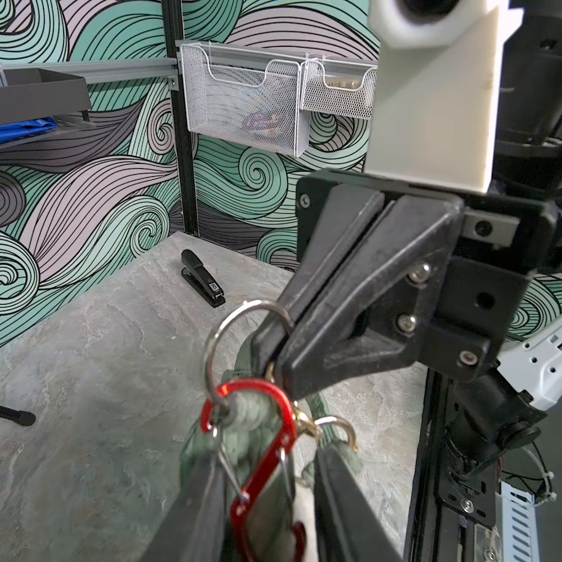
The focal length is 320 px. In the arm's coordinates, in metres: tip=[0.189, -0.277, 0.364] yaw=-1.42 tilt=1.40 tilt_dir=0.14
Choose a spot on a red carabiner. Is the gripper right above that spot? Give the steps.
Red carabiner: at (285, 438)
Spot straight below the gripper: (269, 464)
Error right in the picture ≈ 0.004 m
Error up in the picture ≈ 0.001 m
Picture right, in the arm's axes = (cos(yaw), sin(yaw)) = (cos(-1.42), sin(-1.42)) = (0.150, -0.989)
Picture up, in the arm's axes = (-sin(yaw), cos(yaw)) = (0.989, 0.150)
Move = error right × picture right + error up × picture up = 0.004 × (0.150, -0.989) + 0.001 × (0.989, 0.150) = (0.002, -0.004) m
New position = tip + move = (0.189, -0.277) + (0.002, -0.004) = (0.191, -0.281) m
Distance to move = √(0.002² + (-0.004)²) = 0.004 m
Lined up (within 0.02 m)? 0.004 < 0.02, so yes
